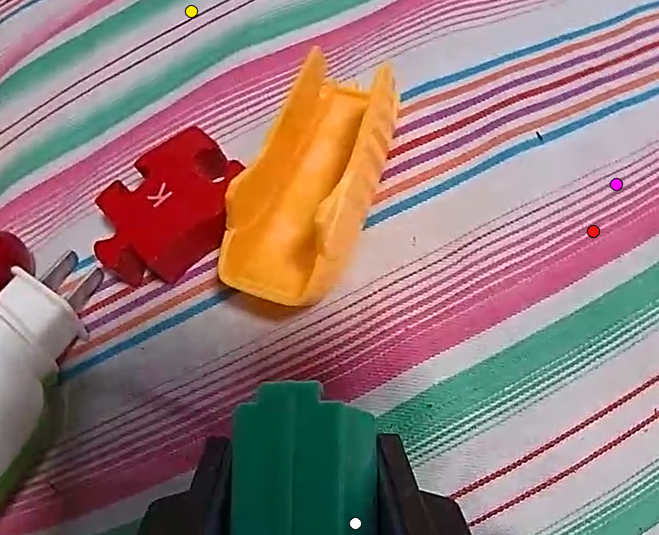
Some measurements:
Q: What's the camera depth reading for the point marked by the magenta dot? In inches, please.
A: 5.4
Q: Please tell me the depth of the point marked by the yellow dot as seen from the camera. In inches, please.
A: 7.3
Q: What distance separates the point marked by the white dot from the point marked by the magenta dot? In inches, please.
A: 4.4
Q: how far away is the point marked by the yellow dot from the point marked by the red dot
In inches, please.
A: 6.2
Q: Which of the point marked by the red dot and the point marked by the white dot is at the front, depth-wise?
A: point marked by the white dot
